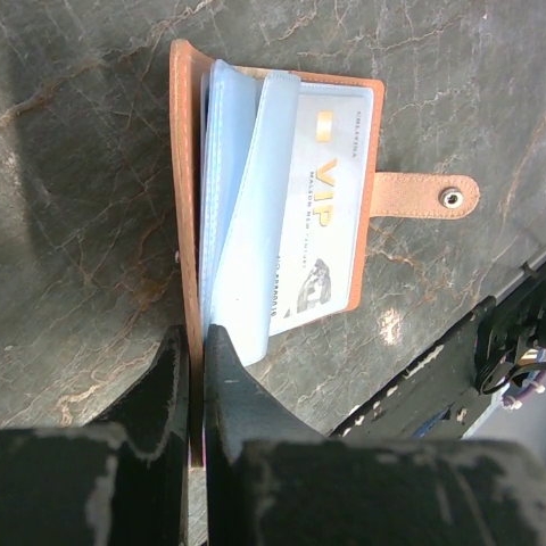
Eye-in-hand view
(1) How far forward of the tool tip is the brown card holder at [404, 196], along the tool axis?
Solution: 0.093m
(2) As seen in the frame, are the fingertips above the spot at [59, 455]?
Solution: Yes
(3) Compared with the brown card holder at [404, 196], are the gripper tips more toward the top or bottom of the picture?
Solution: Bottom
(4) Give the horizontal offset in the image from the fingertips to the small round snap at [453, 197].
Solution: Right by 0.116m
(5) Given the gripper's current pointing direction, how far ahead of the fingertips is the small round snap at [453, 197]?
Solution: 0.087m
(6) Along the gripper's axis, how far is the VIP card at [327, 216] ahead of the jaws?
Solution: 0.065m
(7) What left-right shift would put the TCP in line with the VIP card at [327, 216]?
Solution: Right by 0.052m
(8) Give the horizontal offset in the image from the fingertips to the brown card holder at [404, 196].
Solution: Right by 0.096m
